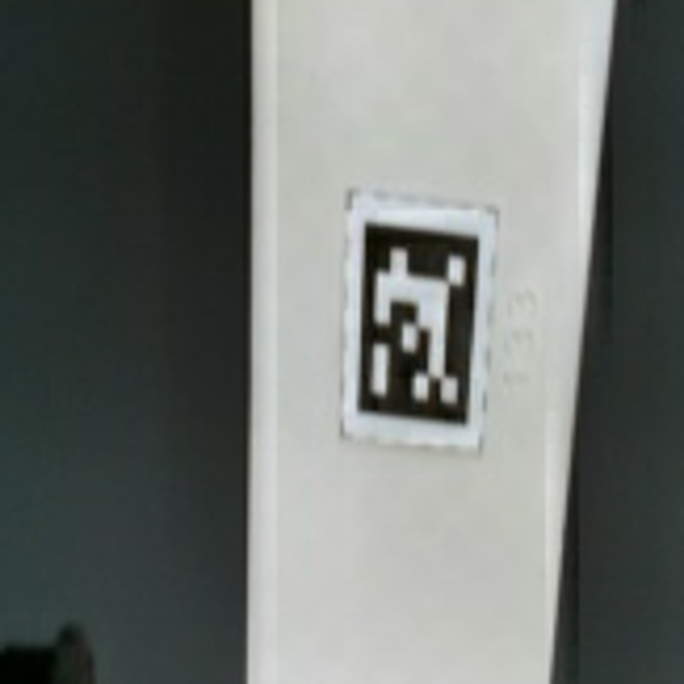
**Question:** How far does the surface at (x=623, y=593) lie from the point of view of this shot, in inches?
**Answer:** 6.1 inches

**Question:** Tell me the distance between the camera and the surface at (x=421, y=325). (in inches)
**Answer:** 4.6 inches

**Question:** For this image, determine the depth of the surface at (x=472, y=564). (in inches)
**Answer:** 4.9 inches

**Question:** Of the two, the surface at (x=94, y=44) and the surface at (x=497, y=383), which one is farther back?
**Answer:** the surface at (x=94, y=44)

